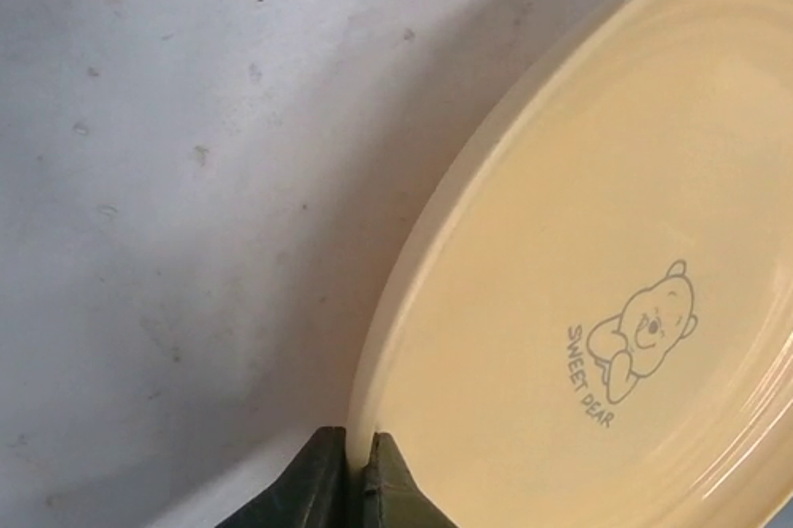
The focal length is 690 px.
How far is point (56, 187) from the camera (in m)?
0.111
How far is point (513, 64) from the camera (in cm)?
16.1
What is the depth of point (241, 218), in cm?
13.4
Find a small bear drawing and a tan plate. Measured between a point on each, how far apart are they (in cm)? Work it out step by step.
Small bear drawing: at (630, 341), depth ≈ 18.8 cm
Tan plate: at (678, 249), depth ≈ 17.9 cm
Gap in the image plane ≈ 2.6 cm
Depth gap = 18.8 − 17.9 = 0.9 cm
Straight-line distance = √(gap in the image plane² + depth gap²) = √(2.6² + 0.9²) = 2.8 cm
